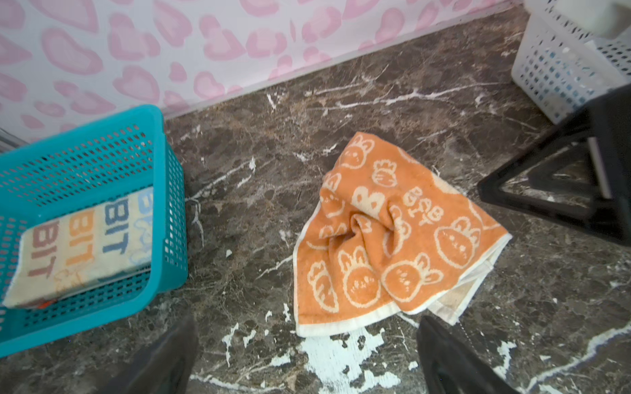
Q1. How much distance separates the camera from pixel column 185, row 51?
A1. That's 39.2cm.

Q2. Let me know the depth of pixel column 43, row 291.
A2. 30.9cm.

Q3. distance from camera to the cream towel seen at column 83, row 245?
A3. That's 33.7cm.

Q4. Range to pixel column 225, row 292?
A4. Maybe 31.2cm.

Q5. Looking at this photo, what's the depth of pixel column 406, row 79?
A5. I'd say 41.6cm.

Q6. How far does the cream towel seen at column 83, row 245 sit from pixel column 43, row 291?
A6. Looks like 7.2cm.

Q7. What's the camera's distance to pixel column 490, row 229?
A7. It's roughly 29.9cm from the lens.

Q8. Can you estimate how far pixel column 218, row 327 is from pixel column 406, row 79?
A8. My estimate is 47.6cm.

